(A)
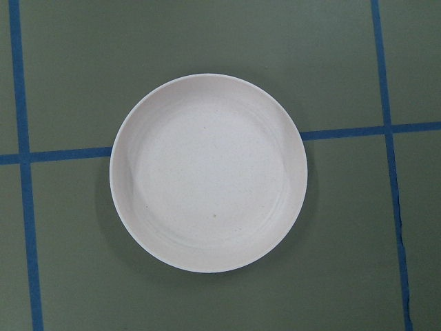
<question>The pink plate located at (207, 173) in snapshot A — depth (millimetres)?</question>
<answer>about 346 mm</answer>
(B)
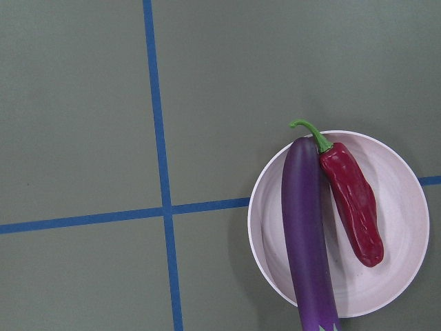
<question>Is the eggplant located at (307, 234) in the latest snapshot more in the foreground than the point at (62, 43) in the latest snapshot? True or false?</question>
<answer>true</answer>
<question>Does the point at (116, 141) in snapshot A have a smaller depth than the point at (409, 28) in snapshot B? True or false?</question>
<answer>true</answer>
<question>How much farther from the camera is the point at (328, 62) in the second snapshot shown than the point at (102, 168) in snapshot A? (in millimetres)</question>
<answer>54 mm</answer>
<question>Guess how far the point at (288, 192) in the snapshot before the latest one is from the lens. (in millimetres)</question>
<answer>about 350 mm</answer>
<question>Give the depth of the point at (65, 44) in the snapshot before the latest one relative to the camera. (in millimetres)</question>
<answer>about 335 mm</answer>
